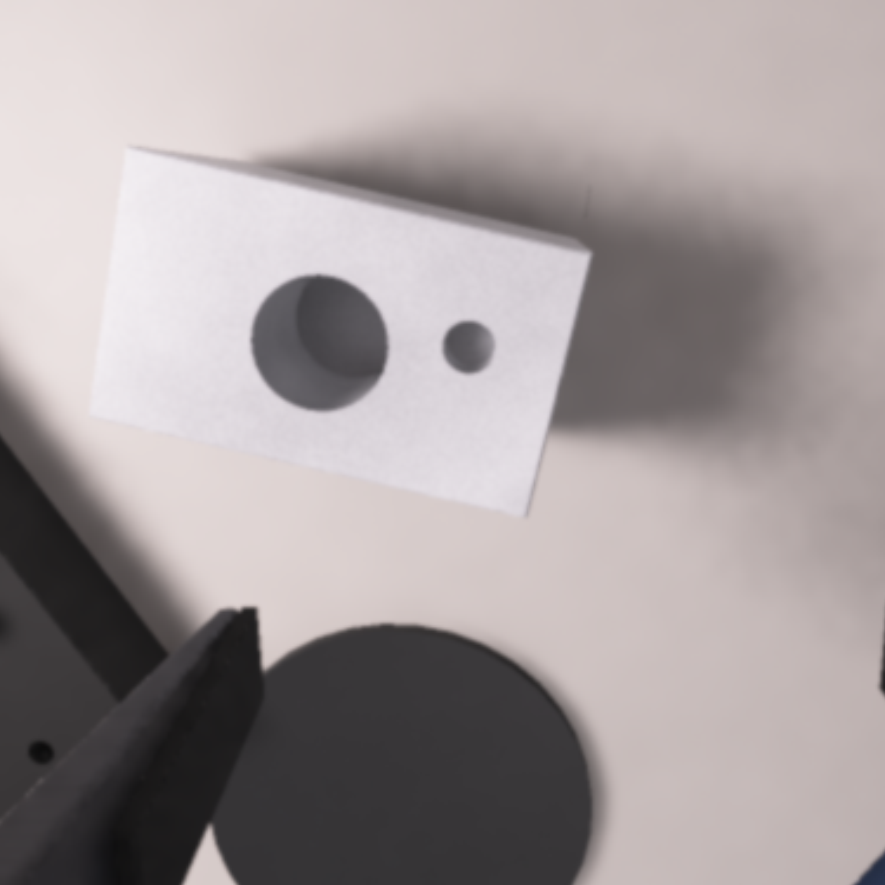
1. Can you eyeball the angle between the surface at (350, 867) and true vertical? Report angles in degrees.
90
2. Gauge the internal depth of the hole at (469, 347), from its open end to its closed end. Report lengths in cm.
0.8
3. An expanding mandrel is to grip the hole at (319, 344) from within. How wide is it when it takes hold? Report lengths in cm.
2.4
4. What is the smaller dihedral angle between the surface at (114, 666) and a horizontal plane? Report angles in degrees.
90
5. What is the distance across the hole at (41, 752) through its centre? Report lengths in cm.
0.6
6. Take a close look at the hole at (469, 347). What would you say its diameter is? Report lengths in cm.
0.9
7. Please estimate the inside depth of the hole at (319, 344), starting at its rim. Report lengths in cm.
3.0
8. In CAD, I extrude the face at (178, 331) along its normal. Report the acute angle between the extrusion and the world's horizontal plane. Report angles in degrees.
90
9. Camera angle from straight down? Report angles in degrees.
17
